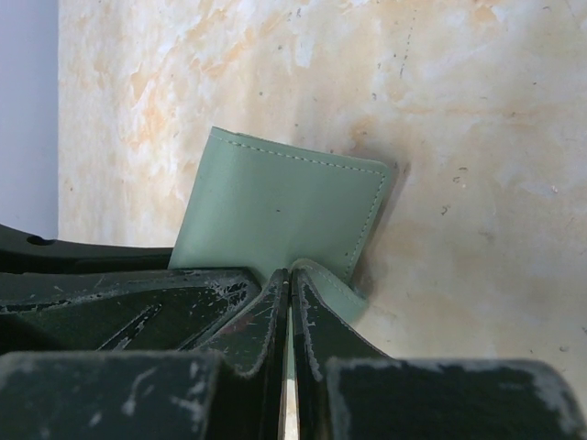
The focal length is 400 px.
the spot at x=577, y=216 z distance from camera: 109 millimeters
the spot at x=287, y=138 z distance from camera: 203 millimeters
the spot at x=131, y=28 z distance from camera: 360 millimeters
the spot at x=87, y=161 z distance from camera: 487 millimeters
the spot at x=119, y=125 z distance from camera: 395 millimeters
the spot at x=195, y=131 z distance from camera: 276 millimeters
